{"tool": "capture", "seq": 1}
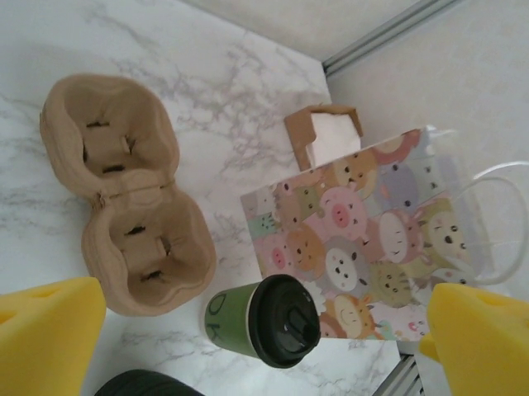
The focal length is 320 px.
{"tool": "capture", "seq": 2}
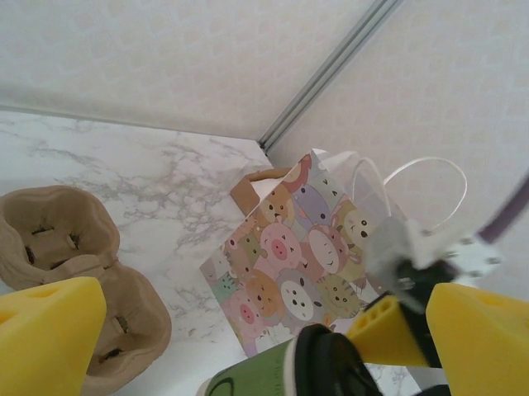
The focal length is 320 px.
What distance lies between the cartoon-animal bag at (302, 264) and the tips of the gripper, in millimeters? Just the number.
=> 282
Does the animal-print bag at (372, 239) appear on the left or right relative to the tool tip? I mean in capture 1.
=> right
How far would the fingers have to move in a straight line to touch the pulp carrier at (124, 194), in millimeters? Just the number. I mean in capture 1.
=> 213
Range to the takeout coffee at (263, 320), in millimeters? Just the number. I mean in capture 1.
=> 297
